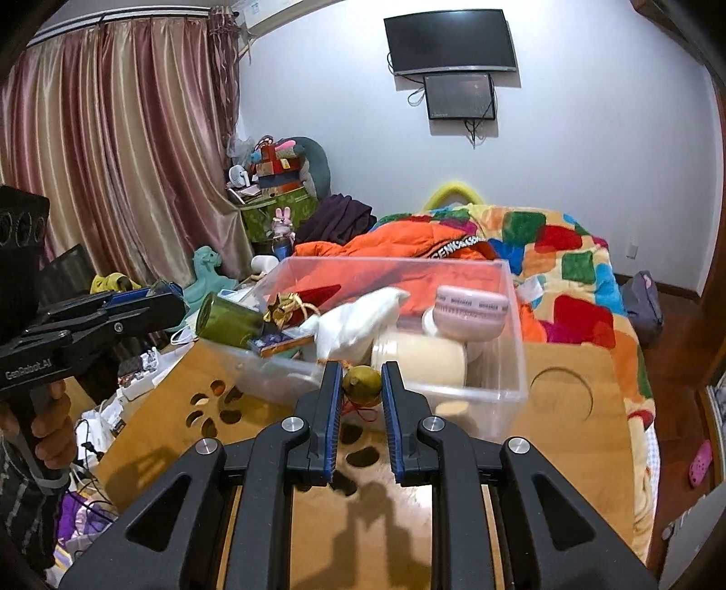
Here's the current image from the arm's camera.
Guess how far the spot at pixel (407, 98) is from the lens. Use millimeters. 1357 millimeters
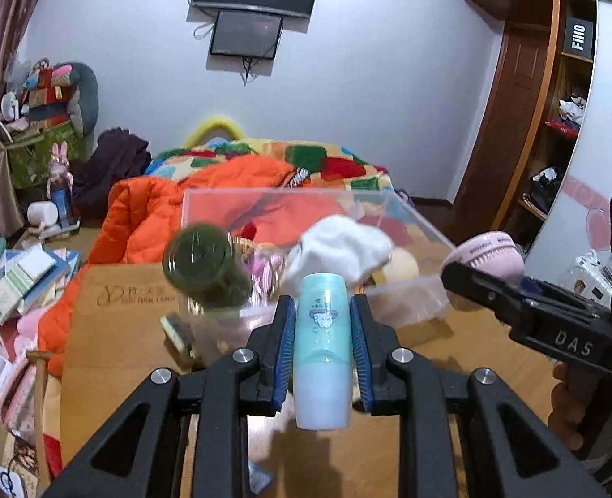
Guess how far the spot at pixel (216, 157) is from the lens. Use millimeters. 887 millimeters
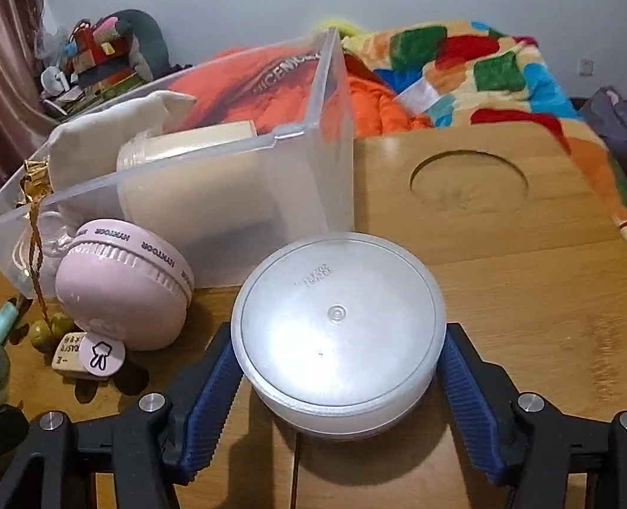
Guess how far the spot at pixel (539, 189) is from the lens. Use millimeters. 171 millimeters
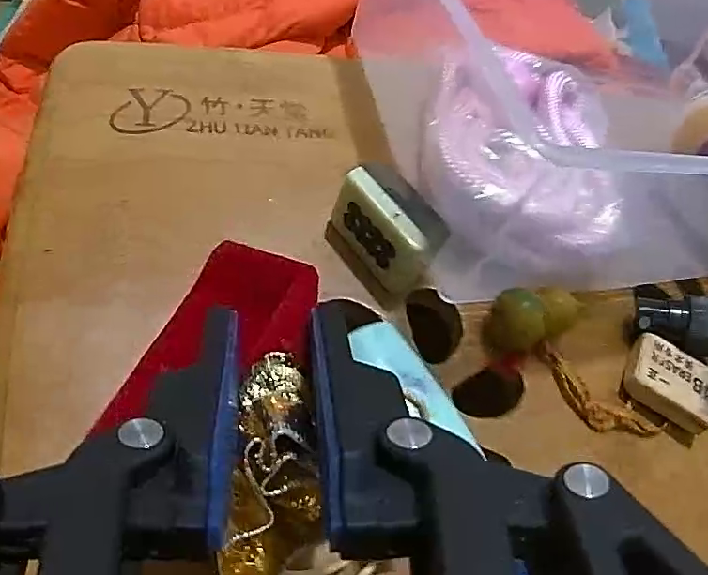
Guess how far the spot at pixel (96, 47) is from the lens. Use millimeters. 208 millimeters
